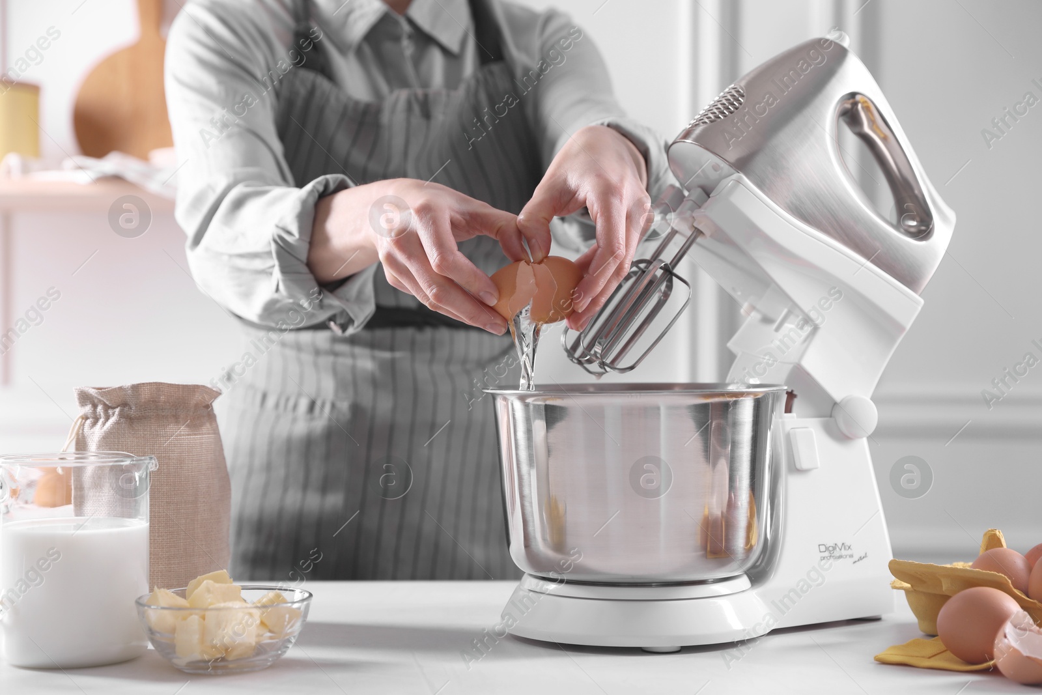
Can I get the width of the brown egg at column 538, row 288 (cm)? 4.6 centimeters
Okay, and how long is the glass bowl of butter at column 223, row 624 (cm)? 11.0 centimeters
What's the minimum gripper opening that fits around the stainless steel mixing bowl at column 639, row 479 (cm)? 19.3 centimeters
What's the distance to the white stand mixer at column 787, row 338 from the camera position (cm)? 99.4 centimeters
